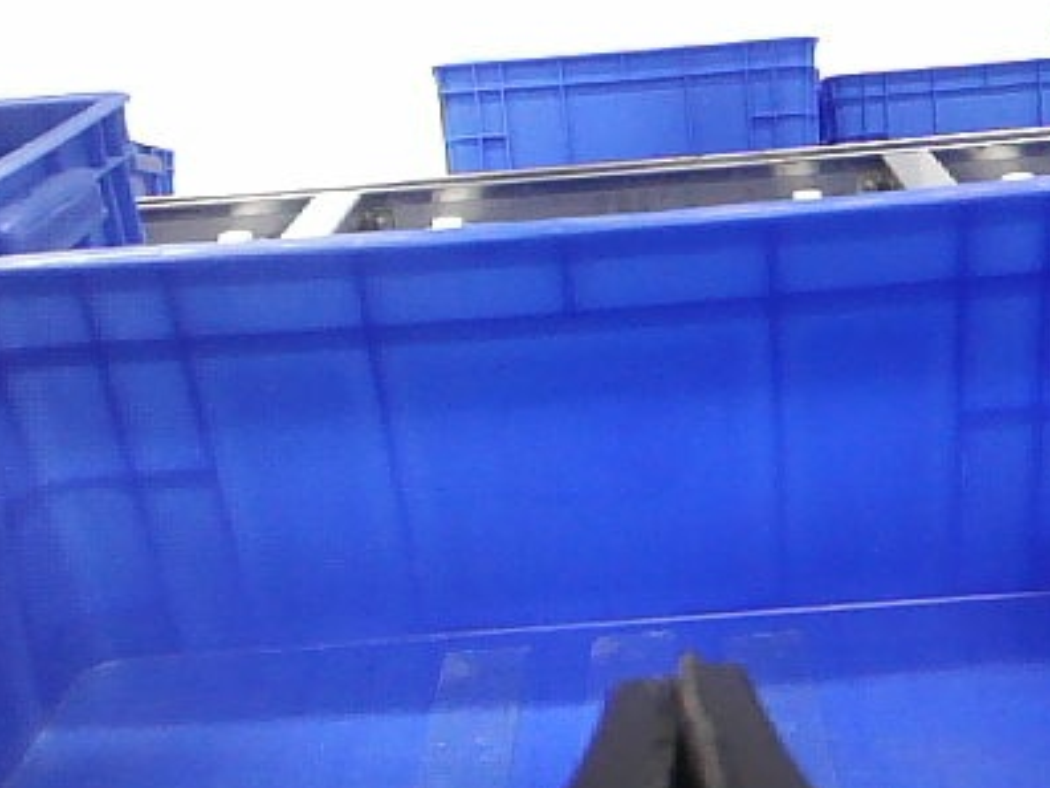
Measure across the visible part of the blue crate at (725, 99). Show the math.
Actual size: about 42.3 cm
Edge pixels: (444, 120), (817, 90)
Size in pixels = sqrt((817 - 444)^2 + (120 - 90)^2) = 374 px
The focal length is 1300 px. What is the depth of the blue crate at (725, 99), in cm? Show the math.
Distance from the camera = focal length * actual size / size in pixels = 1300 * 42.3 / 374 = 147.0 cm
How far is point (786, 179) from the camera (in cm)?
111.9
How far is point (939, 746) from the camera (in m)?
0.43
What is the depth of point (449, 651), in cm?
49.2
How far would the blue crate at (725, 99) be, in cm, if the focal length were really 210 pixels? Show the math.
Distance from the camera = focal length * actual size / size in pixels = 210 * 42.3 / 374 = 23.8 cm
